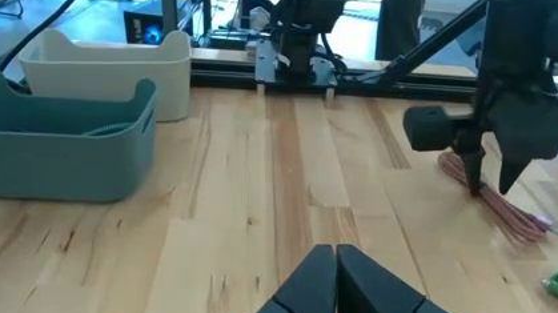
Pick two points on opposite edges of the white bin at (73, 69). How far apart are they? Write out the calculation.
Actual span ≈ 18.2 cm
Edges: (24, 74), (189, 76)
Span in pixels = √((189 - 24)² + (76 - 74)²) = 165 px
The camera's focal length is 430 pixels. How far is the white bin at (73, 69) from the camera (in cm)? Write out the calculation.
Distance from the camera = focal length × actual span / span in pixels = 430 × 18.2 / 165 = 47.4 cm
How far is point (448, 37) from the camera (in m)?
0.649
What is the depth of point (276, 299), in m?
0.076
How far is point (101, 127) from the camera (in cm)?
48.9
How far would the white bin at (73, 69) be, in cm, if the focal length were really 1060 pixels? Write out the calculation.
Distance from the camera = focal length × actual span / span in pixels = 1060 × 18.2 / 165 = 116.9 cm
